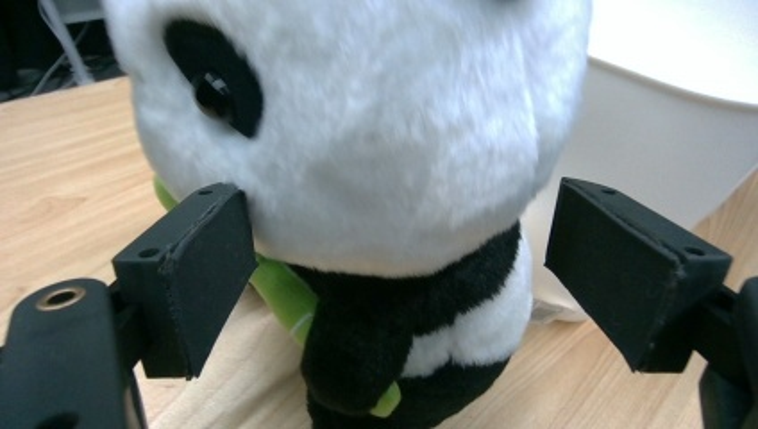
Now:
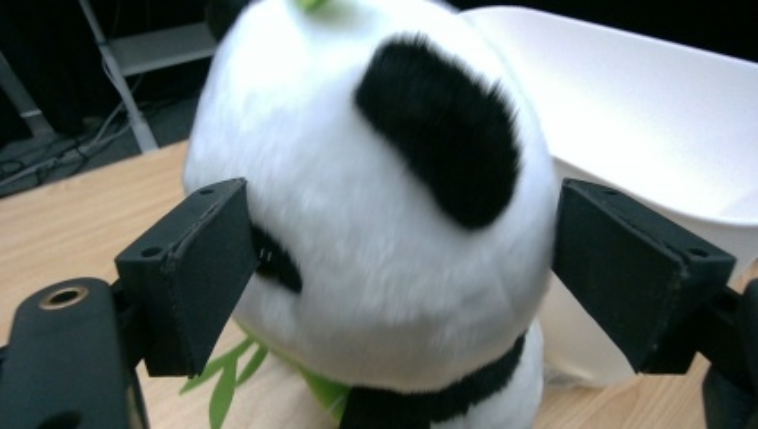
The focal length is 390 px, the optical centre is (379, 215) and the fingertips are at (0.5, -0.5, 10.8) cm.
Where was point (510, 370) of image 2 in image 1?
[503, 277]
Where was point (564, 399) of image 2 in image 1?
[542, 335]
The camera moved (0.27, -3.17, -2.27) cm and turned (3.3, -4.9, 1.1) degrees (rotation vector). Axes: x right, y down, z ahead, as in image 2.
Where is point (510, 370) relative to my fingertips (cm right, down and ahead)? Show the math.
Same point in image 1: (503, 277)
Lens distortion: small
Corrected for the turn = (503, 277) rotated by (-3.3, 4.9, -1.1) degrees = (544, 300)
Disparity in y = 300 - 370 = -70 px
Pixels from centre = 300 - 215 = 85 px
Depth = (focal length * move down - pixels from centre * move ahead) / disparity = (390 * (-3.17) - 85 * (-2.27)) / (-70) = (-1236.3 - (-192.95)) / (-70) = -1043.35 / (-70) = 14.9 cm
Right of the camera ≈ 5.1 cm
Down from the camera ≈ 6.1 cm
From the fingertips = (right, down, depth) - fingertips = (5.1, 6.1, 14.9) - (0.5, -0.5, 10.8) = (4.6, 6.6, 4.1) cm
Is that point where the fingertips would close? no
